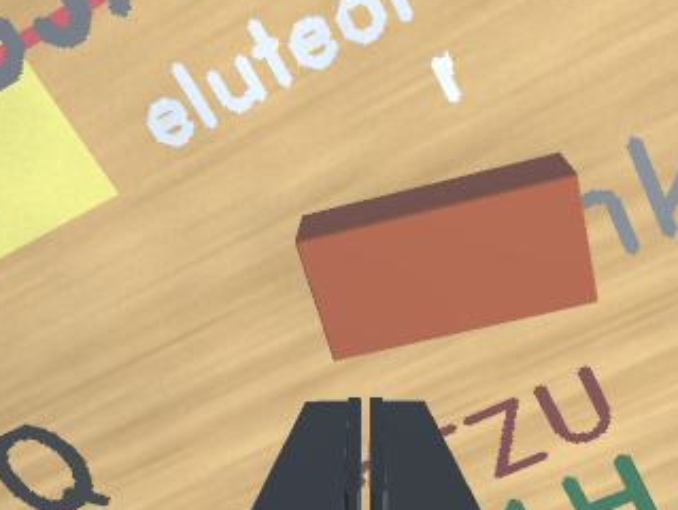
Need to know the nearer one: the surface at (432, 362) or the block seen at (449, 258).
block seen at (449, 258)
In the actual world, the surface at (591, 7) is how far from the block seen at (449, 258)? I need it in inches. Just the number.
1.9
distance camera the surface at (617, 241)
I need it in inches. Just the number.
5.4
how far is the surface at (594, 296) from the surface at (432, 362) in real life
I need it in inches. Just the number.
1.4
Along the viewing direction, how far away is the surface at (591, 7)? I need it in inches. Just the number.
4.7
